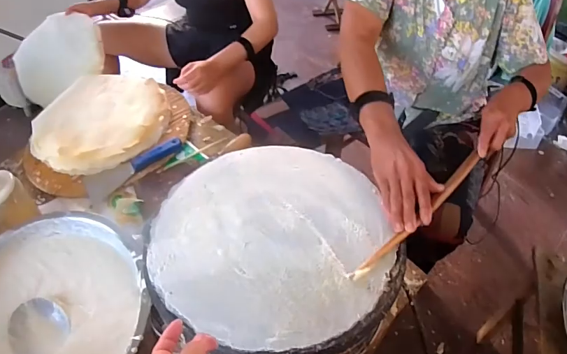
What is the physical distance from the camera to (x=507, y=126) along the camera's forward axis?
68.5cm

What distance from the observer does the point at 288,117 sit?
1.047 meters

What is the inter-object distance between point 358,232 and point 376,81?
27.5 centimetres

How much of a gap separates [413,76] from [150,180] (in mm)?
606

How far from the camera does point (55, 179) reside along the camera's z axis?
0.902 meters

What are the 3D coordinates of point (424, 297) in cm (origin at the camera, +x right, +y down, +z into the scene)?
(43.3, 35.0, 121.9)

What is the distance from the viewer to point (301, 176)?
27.06 inches

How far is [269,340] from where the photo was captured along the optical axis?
1.643ft

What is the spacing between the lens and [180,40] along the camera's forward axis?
4.747 ft

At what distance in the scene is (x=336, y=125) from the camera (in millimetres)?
1065

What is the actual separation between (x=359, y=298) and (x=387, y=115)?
313mm

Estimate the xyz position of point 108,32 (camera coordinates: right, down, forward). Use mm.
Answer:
(-643, -577, 1489)

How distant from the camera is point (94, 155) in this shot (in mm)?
892

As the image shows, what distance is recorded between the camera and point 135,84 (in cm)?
105.3

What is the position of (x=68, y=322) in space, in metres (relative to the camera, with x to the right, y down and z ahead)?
(-0.344, 0.225, 0.597)
